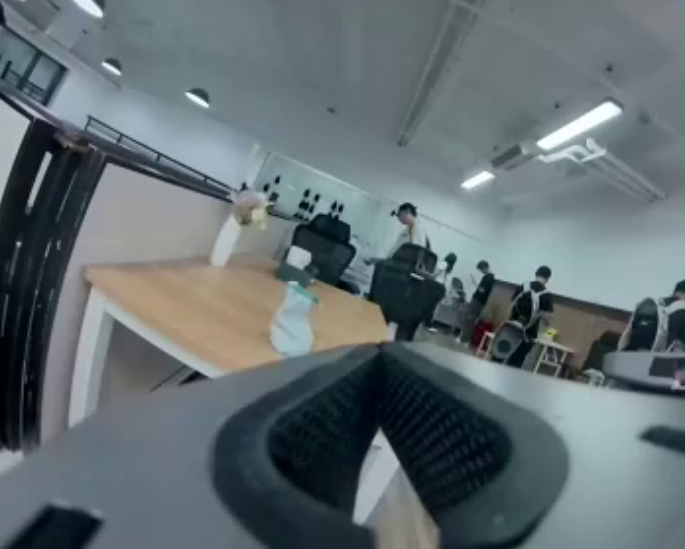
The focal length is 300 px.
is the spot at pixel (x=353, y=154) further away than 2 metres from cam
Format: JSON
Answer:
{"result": true}
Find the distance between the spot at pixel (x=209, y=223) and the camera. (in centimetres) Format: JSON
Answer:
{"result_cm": 104.6}
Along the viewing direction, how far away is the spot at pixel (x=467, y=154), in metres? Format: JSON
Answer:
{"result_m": 4.955}
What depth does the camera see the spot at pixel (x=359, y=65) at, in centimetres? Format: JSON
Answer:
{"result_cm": 368.4}
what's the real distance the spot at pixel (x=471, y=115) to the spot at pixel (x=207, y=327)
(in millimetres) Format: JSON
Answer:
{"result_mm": 4346}
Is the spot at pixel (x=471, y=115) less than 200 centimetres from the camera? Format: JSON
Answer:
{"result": false}
